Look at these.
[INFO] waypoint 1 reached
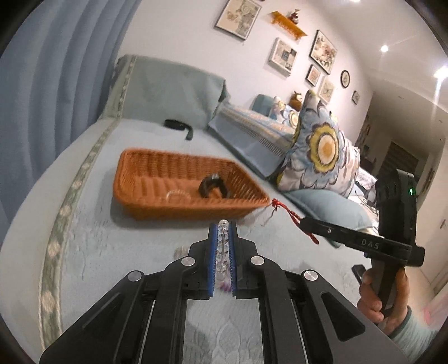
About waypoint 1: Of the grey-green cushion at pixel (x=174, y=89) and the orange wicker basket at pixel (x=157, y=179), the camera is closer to the orange wicker basket.
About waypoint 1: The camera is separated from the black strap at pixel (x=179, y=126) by 39.4 inches.
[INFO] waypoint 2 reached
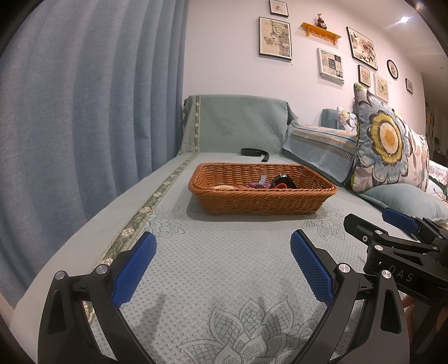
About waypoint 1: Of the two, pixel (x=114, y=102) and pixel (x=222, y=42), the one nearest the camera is pixel (x=114, y=102).
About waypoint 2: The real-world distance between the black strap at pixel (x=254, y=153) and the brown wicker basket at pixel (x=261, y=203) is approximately 33.2 inches.
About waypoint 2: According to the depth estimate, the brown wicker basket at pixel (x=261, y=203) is 12.0 inches from the camera.
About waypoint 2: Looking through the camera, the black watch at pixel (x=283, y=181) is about 14.0 inches away.
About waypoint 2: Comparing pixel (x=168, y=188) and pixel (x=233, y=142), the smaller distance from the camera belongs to pixel (x=168, y=188).
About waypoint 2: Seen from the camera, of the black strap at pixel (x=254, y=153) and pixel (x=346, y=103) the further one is pixel (x=346, y=103).
